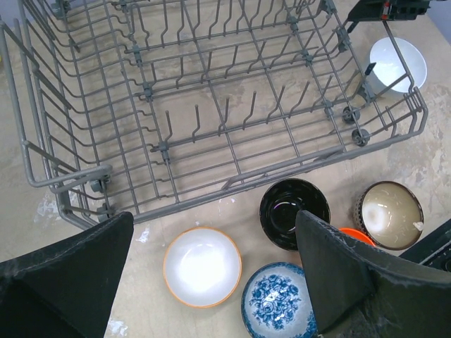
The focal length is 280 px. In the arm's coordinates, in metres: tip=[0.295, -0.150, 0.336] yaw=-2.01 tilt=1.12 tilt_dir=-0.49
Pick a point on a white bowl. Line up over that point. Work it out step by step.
White bowl: pixel (202, 258)
Where the gripper would land: (200, 240)
Offset right in the image ≈ 0.005 m
Offset up in the image ≈ -0.027 m
Image right, in the arm's axes = (cos(yaw), sin(yaw)) = (cos(-2.01), sin(-2.01)) = (-0.425, -0.905)
Image up, in the arm's axes = (-sin(yaw), cos(yaw)) = (0.905, -0.425)
Move = offset right × image right + offset up × image up = 0.005 × (-0.425, -0.905) + (-0.027) × (0.905, -0.425) = (-0.027, 0.007) m
Goal = tip + move = (0.295, -0.150) + (-0.027, 0.007) = (0.268, -0.143) m
Distance to move = √((-0.027)² + 0.007²) = 0.028 m
Lined up already (within 0.02 m)? 0.028 ≥ 0.02, so no
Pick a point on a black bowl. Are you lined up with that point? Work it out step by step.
Black bowl: pixel (292, 195)
Where the gripper would land: (200, 240)
Offset right in the image ≈ 0.151 m
Offset up in the image ≈ 0.074 m
Image right, in the arm's axes = (cos(yaw), sin(yaw)) = (cos(-2.01), sin(-2.01)) = (-0.425, -0.905)
Image up, in the arm's axes = (-sin(yaw), cos(yaw)) = (0.905, -0.425)
Move = offset right × image right + offset up × image up = 0.151 × (-0.425, -0.905) + 0.074 × (0.905, -0.425) = (0.003, -0.168) m
Goal = tip + move = (0.295, -0.150) + (0.003, -0.168) = (0.298, -0.318) m
Distance to move = √(0.003² + (-0.168)²) = 0.168 m
Lined up (within 0.02 m)? 0.168 ≥ 0.02, so no
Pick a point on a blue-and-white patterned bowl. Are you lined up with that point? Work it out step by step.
Blue-and-white patterned bowl: pixel (276, 305)
Where the gripper would land: (200, 240)
Offset right in the image ≈ 0.125 m
Offset up in the image ≈ -0.101 m
Image right, in the arm's axes = (cos(yaw), sin(yaw)) = (cos(-2.01), sin(-2.01)) = (-0.425, -0.905)
Image up, in the arm's axes = (-sin(yaw), cos(yaw)) = (0.905, -0.425)
Move = offset right × image right + offset up × image up = 0.125 × (-0.425, -0.905) + (-0.101) × (0.905, -0.425) = (-0.145, -0.070) m
Goal = tip + move = (0.295, -0.150) + (-0.145, -0.070) = (0.150, -0.220) m
Distance to move = √((-0.145)² + (-0.070)²) = 0.161 m
Lined up (within 0.02 m)? 0.161 ≥ 0.02, so no
